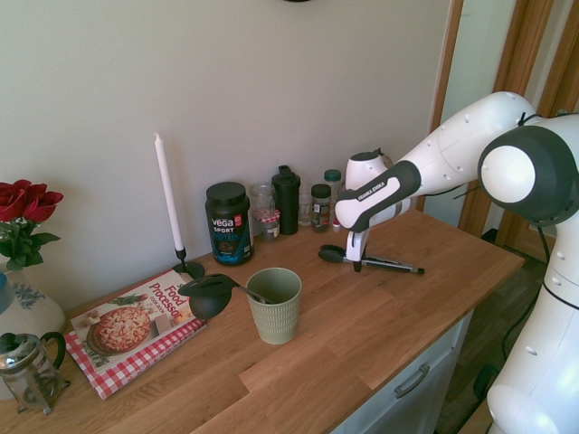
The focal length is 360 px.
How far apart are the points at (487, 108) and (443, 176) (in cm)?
12.8
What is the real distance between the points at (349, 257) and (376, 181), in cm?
29.1
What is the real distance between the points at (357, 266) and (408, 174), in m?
0.434
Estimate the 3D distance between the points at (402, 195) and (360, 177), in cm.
21.2
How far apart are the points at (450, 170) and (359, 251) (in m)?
0.367
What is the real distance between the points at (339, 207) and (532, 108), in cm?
38.7
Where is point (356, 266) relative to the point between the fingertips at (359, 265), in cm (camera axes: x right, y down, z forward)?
-1.7, -0.4, -4.9
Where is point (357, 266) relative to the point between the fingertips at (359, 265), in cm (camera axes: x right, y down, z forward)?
-1.5, -0.4, -5.0
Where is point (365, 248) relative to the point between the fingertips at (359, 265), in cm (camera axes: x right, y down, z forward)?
1.8, -5.1, -0.5
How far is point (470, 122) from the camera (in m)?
0.513
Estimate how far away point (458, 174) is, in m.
0.575
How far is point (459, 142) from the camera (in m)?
0.533
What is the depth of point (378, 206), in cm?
68.9
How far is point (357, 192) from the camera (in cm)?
72.9
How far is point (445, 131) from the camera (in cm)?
55.9
